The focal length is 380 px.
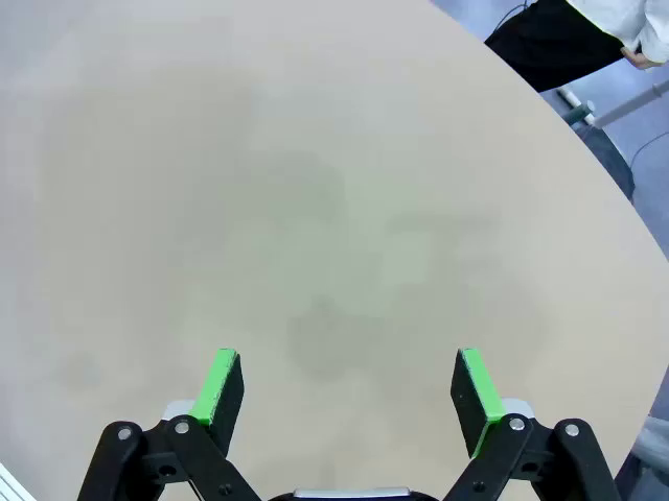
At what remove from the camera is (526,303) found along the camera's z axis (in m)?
0.290

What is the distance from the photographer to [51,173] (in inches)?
9.22

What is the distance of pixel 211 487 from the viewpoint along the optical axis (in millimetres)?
73

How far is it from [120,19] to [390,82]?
257mm

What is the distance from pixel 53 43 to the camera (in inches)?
9.53

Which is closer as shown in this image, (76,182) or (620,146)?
(76,182)

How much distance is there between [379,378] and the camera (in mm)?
261

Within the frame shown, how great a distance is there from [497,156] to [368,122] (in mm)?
118

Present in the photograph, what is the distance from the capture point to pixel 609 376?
0.991 feet

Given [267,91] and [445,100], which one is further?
[445,100]

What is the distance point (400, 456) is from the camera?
0.257m

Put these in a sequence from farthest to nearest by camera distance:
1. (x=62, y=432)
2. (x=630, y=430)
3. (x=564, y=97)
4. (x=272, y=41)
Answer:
(x=564, y=97)
(x=630, y=430)
(x=272, y=41)
(x=62, y=432)

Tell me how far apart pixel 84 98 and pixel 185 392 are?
9.84 inches

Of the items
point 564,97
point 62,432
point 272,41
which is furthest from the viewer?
point 564,97

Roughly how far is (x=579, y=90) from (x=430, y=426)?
6.332 feet

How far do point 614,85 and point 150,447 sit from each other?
7.921 feet

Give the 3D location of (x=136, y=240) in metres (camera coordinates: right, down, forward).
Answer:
(-0.142, -0.013, 0.243)

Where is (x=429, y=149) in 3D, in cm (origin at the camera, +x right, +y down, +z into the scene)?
(7.4, -8.8, 29.0)

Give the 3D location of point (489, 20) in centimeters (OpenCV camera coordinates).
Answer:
(72.6, -113.3, 143.8)

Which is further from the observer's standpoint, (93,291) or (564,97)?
(564,97)

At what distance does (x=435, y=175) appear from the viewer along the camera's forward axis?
288 millimetres

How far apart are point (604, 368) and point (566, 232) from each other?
0.147m

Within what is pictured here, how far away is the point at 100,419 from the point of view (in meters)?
0.222
